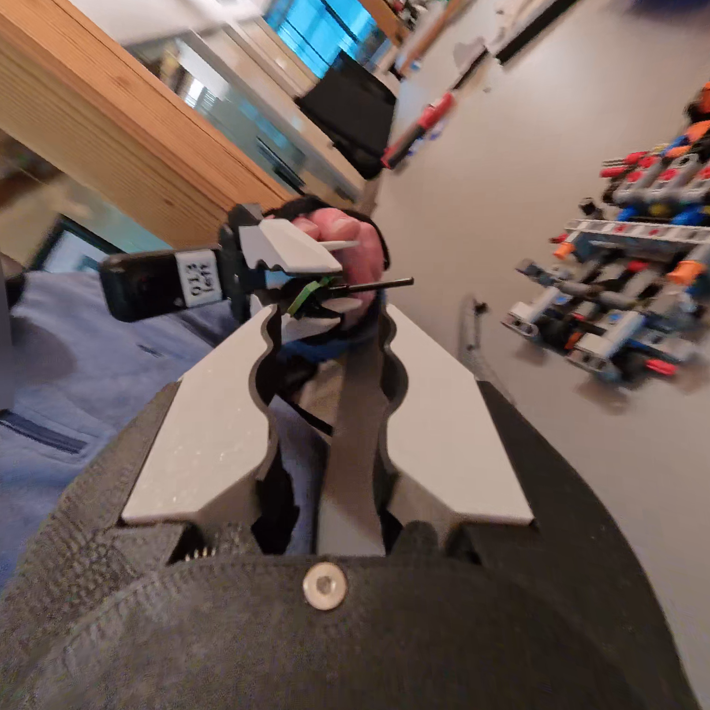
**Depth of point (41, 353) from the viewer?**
Approximately 26.0 cm.

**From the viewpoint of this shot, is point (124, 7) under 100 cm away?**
no

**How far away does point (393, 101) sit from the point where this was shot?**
208.2 cm.

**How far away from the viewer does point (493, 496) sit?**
Depth: 6.9 cm.

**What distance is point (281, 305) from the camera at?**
Maybe 20.7 cm.

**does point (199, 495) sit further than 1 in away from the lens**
yes

